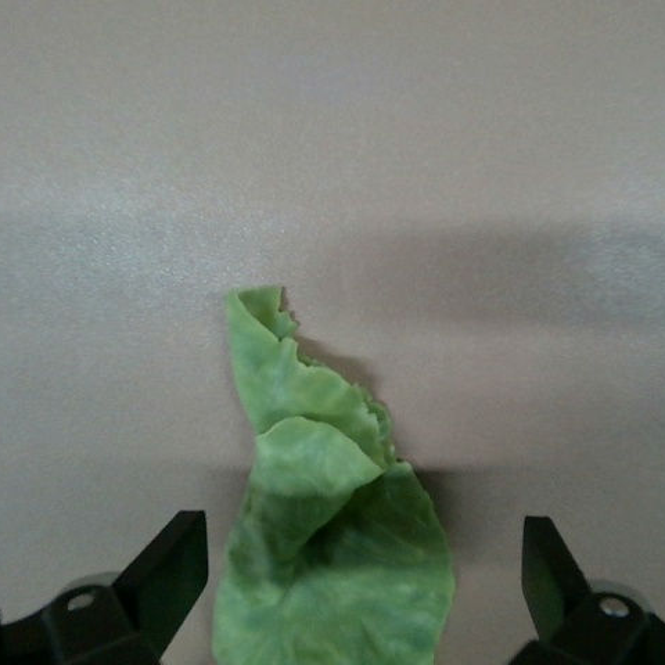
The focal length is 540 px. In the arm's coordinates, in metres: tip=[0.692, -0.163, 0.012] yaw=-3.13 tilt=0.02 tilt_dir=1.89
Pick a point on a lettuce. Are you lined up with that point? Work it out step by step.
Lettuce: at (337, 575)
Where the gripper would land: (365, 541)
Error right in the picture ≈ -0.009 m
Error up in the picture ≈ -0.012 m
Picture right, in the arm's axes = (cos(yaw), sin(yaw)) = (cos(-3.13), sin(-3.13)) = (-1.000, -0.012)
Picture up, in the arm's axes = (-sin(yaw), cos(yaw)) = (0.012, -1.000)
Move = error right × picture right + error up × picture up = -0.009 × (-1.000, -0.012) + (-0.012) × (0.012, -1.000) = (0.009, 0.012) m
Target = tip + move = (0.692, -0.163) + (0.009, 0.012) = (0.701, -0.151) m
Distance to move = √(0.009² + 0.012²) = 0.015 m
Lined up (within 0.02 m)? 0.015 < 0.02, so yes
